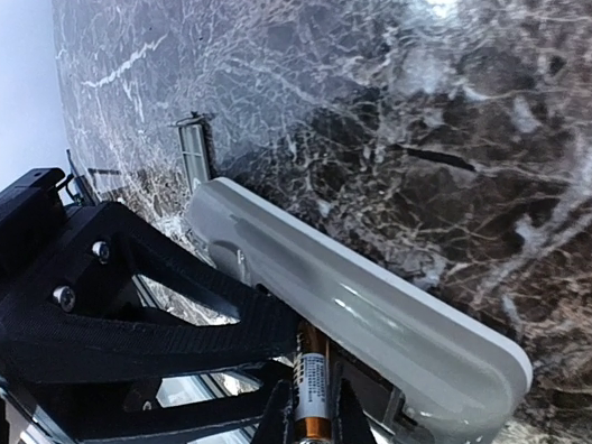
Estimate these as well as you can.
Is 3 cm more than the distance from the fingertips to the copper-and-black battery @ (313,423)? Yes
